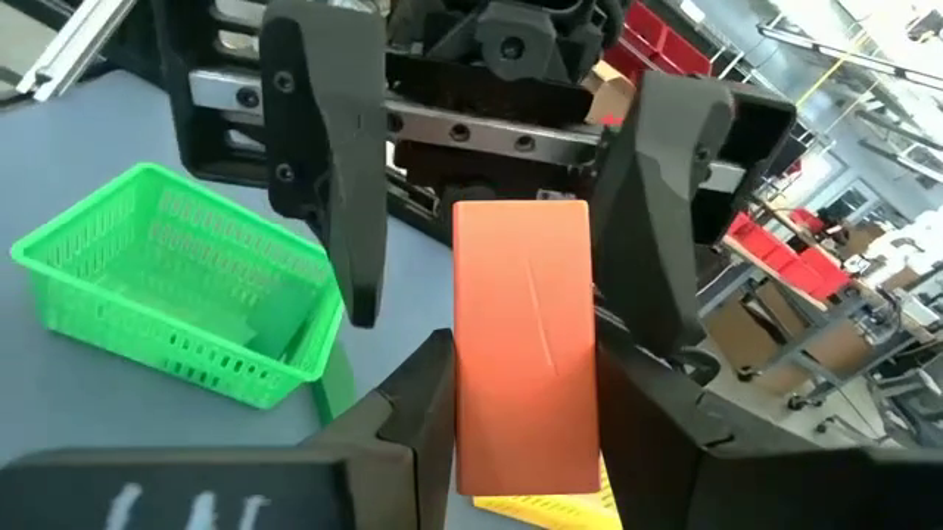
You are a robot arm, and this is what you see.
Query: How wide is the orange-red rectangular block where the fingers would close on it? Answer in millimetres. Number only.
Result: 27
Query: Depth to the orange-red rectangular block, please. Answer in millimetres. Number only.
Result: 95
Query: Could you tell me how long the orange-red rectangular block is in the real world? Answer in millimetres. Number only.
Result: 57
